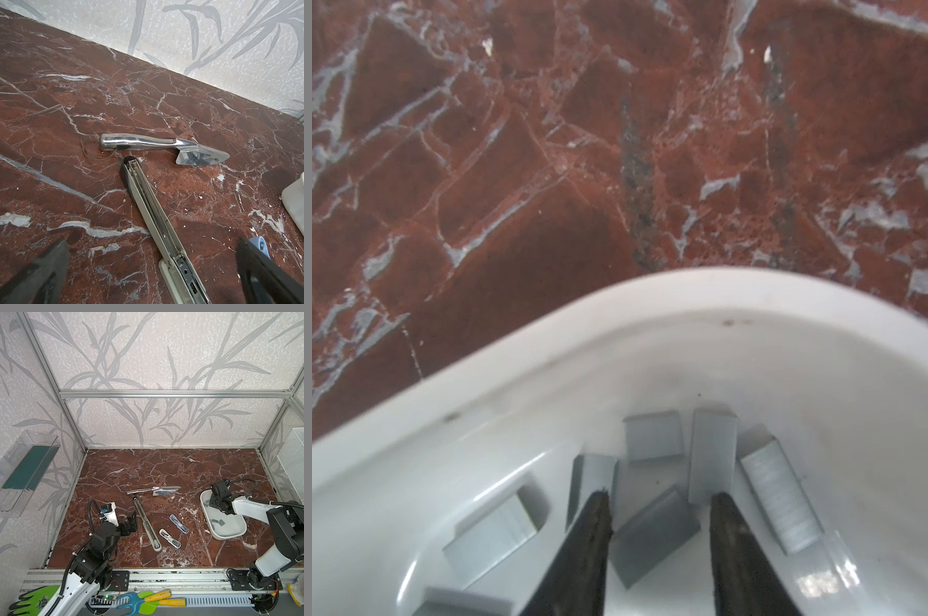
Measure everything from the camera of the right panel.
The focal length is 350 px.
Operator: What about the staples at pixel (777, 501), within 0.06 meters of the jaw tips?
Robot: yep
